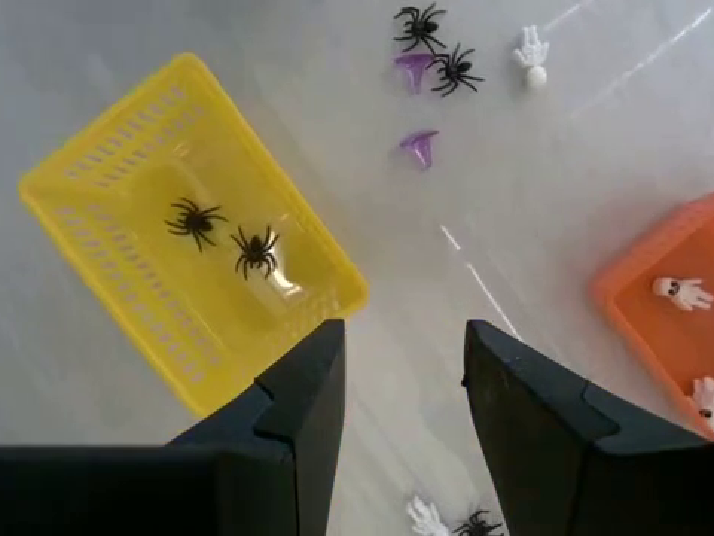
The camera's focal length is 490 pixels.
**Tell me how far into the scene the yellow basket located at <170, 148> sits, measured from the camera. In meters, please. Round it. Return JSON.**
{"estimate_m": 0.28}

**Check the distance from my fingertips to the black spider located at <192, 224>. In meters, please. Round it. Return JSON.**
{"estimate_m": 0.22}

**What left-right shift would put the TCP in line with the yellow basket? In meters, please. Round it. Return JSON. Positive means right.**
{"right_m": -0.13}

